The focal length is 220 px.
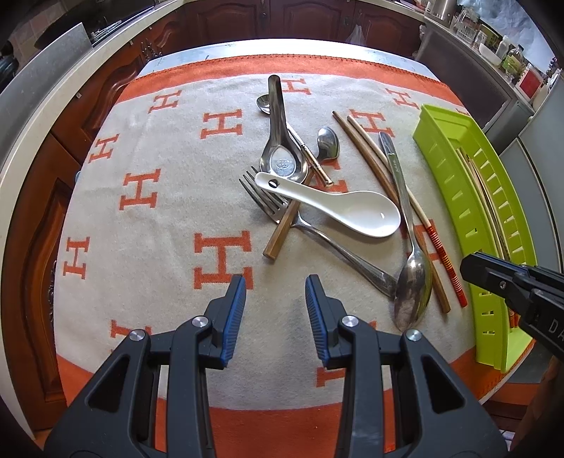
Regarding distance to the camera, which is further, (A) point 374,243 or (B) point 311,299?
(A) point 374,243

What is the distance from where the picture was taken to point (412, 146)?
8.25 inches

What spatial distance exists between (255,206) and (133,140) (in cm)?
18.5

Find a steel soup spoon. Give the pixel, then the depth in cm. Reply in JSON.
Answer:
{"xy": [280, 155], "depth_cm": 19.7}

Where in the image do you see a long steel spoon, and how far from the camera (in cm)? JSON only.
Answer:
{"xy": [410, 282], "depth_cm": 13.5}

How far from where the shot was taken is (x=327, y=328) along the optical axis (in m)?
0.076

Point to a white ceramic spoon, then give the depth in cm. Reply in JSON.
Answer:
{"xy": [352, 211], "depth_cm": 17.1}

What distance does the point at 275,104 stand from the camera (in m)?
0.190

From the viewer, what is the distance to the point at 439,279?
0.144 metres

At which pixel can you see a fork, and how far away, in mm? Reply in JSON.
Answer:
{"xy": [317, 232], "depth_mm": 163}

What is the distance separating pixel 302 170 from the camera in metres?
0.180

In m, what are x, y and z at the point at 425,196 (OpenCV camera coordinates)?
(0.154, -0.026, 0.183)

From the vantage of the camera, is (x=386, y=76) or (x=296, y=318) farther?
(x=386, y=76)

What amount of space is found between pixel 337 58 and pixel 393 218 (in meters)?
0.310

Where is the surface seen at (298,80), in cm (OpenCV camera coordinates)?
(3.0, -19.4, 25.2)

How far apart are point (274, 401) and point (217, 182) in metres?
0.185

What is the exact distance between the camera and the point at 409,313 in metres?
0.132

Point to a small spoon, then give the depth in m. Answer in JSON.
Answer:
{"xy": [327, 144], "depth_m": 0.191}

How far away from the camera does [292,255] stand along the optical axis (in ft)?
0.528

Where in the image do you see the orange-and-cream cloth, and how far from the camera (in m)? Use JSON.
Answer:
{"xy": [158, 218], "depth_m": 0.171}

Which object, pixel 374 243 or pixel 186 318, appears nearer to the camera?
pixel 186 318

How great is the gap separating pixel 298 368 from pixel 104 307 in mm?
173

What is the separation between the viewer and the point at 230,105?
0.228 metres
